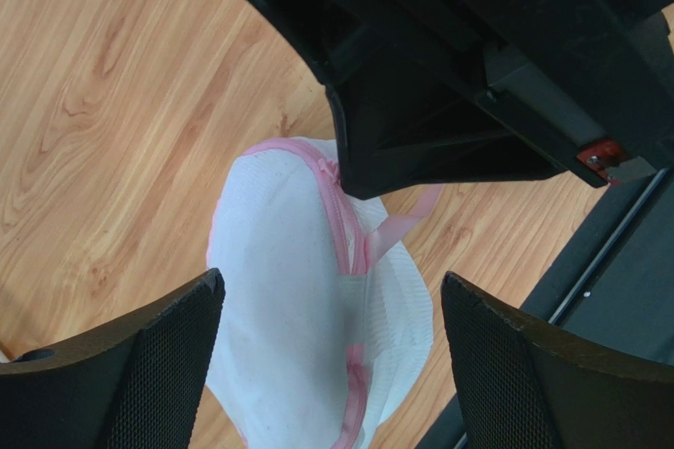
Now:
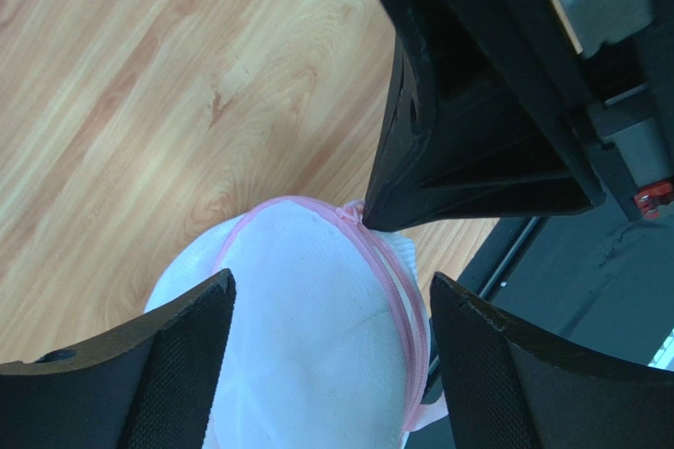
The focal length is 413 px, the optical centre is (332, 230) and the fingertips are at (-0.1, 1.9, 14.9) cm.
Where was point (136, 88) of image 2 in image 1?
[213, 116]
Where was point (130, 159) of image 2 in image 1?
[210, 181]
